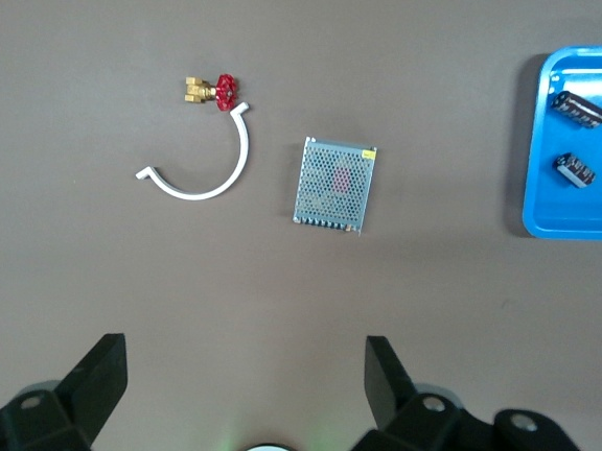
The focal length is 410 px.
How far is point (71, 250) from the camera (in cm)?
66.0
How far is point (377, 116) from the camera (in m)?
0.59
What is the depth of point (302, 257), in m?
0.64
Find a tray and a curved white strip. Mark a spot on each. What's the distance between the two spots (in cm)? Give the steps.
Tray: at (561, 210), depth ≈ 59.6 cm
Curved white strip: at (147, 173), depth ≈ 61.3 cm
Gap in the image plane ≈ 62.1 cm
Depth gap = 61.3 − 59.6 = 1.7 cm
Straight-line distance = √(gap in the image plane² + depth gap²) = √(62.1² + 1.7²) = 62.1 cm
